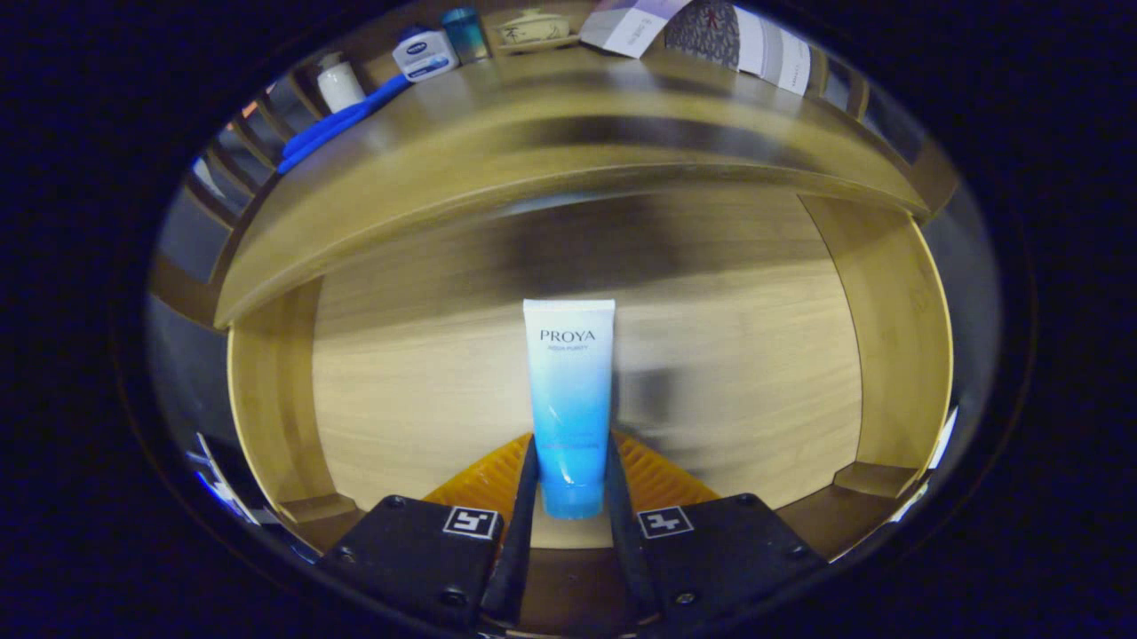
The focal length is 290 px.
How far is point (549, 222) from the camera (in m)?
0.203
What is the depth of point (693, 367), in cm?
15.6
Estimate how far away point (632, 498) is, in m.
0.075
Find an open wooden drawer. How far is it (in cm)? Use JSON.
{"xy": [728, 373], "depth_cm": 15.1}
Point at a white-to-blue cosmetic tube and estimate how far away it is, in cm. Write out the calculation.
Pixel: (569, 390)
Edge pixels: (531, 409), (610, 409)
Apparent size = 610 - 531 = 79 px
Physical size ≈ 3.5 cm
Depth = focal length * physical size / apparent size = 290 * 3.5 / 79 = 12.8 cm
